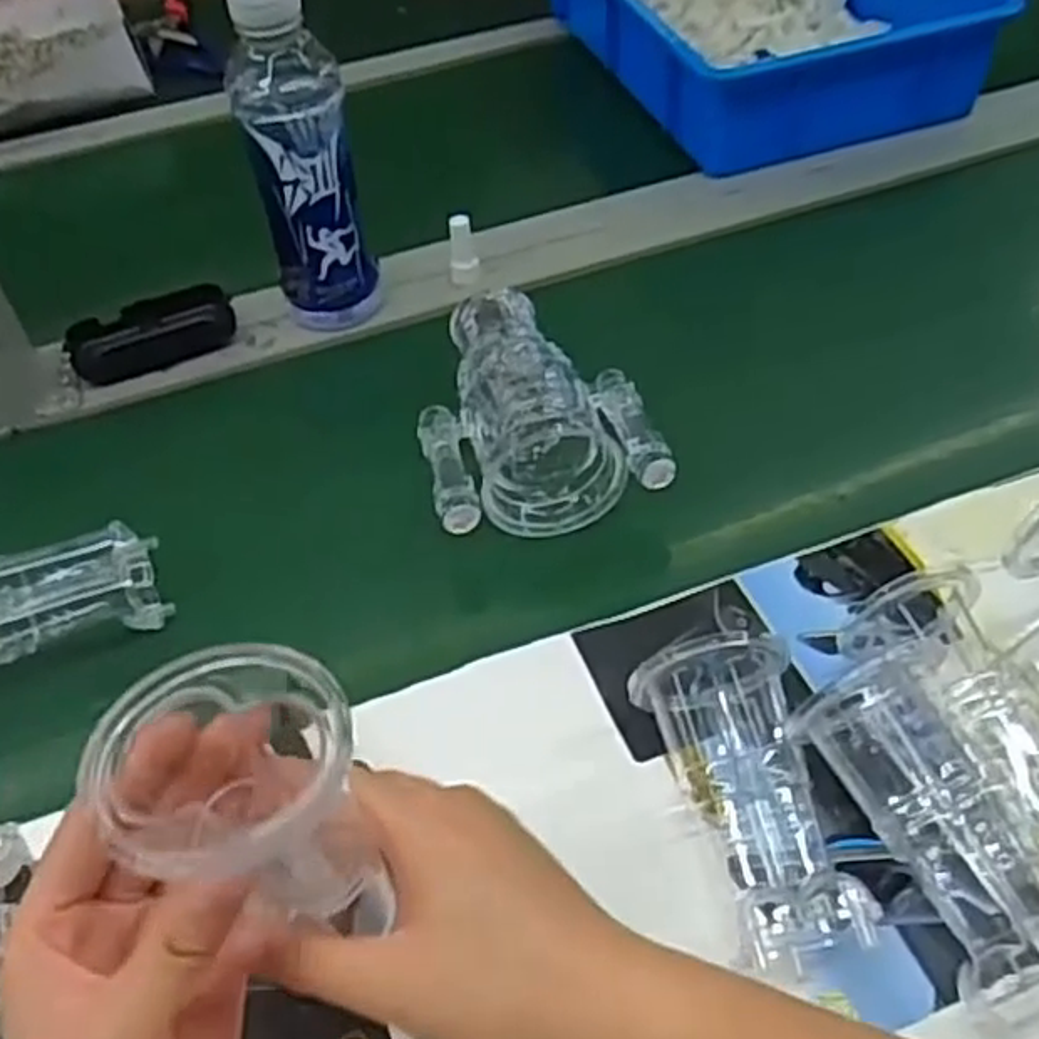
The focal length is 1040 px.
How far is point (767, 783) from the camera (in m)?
0.413
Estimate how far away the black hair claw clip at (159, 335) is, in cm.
72.3
